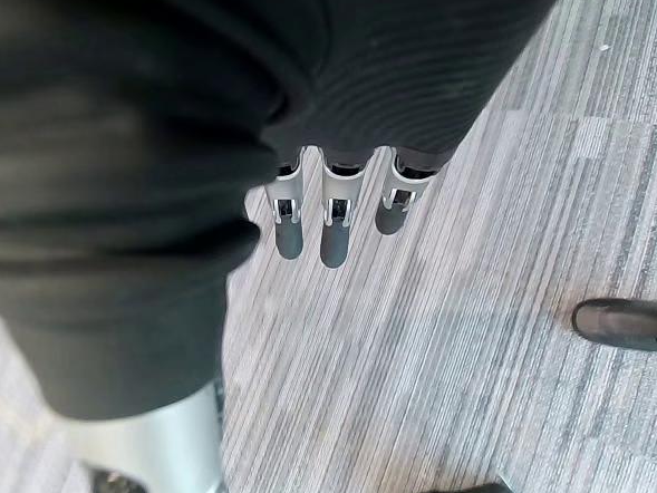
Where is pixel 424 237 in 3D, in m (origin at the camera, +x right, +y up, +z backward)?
(0.158, 0.015, -0.575)

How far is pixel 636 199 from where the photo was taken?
19.51 inches

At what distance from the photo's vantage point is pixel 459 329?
1.726 ft

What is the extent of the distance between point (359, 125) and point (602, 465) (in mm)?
592

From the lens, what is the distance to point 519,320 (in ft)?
1.657

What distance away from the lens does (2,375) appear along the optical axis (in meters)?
0.861

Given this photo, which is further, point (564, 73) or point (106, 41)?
point (564, 73)

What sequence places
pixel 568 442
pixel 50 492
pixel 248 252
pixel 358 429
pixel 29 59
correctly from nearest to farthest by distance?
pixel 29 59
pixel 248 252
pixel 568 442
pixel 358 429
pixel 50 492

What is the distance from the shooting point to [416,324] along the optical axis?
547 mm

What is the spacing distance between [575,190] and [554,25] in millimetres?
281

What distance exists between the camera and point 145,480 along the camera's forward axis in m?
0.047

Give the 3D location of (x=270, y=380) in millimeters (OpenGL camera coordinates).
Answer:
(-107, -246, -602)

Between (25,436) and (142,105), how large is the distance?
1159 millimetres

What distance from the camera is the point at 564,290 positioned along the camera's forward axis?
0.497 m

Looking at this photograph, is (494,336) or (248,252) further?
(494,336)

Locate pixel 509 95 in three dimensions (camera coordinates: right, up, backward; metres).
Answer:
(0.293, 0.245, -0.582)

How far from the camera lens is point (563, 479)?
1.466 feet

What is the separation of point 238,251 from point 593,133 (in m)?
0.646

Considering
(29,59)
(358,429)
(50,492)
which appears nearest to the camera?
(29,59)

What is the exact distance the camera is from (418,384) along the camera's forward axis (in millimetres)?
526

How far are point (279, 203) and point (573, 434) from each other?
1.792 feet
